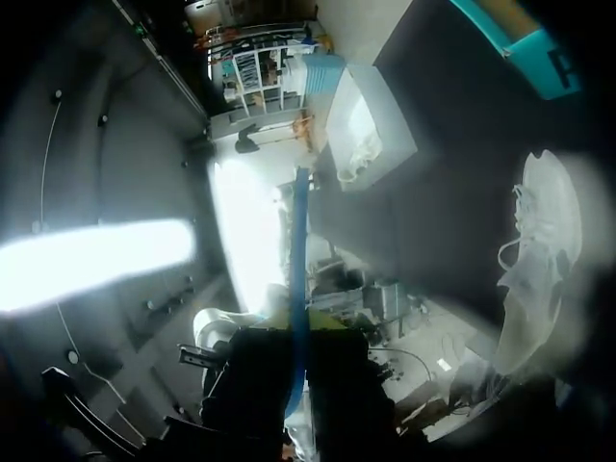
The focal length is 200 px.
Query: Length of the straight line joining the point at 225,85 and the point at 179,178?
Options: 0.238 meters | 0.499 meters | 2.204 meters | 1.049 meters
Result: 2.204 meters
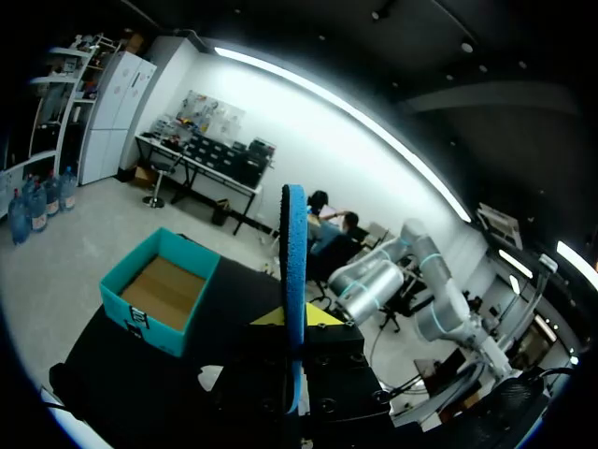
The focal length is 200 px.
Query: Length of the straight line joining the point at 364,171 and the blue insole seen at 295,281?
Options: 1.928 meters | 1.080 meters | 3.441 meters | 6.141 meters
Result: 3.441 meters
